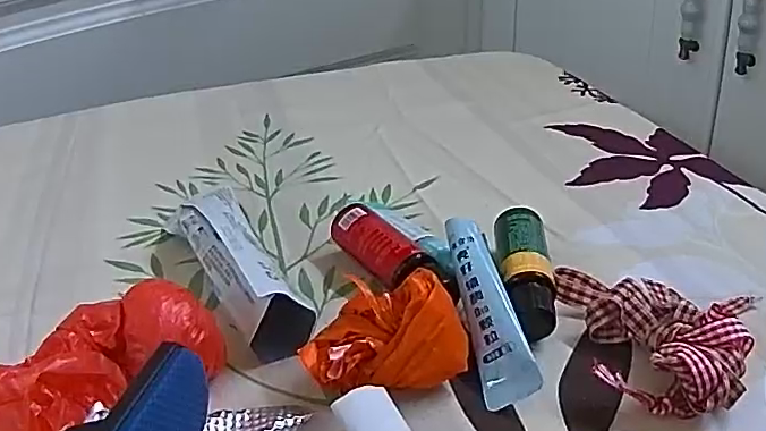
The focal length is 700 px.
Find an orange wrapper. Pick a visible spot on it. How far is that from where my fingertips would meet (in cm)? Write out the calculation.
Where the fingertips would meet: at (484, 336), depth ≈ 13.1 cm
Orange wrapper: at (402, 343), depth ≈ 23.2 cm
Forward = object depth − fingertip depth = 23.2 − 13.1 = 10.1 cm
Right of the fingertips ≈ -2.8 cm
Down from the fingertips ≈ 3.0 cm
Total distance = √(forward² + right² + down²) = √(10.1² + (-2.8)² + 3.0²) = 10.9 cm
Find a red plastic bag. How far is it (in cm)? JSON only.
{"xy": [100, 347], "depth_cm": 20.2}
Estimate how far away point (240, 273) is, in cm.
25.3
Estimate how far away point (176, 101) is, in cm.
49.1
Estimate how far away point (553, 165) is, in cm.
41.1
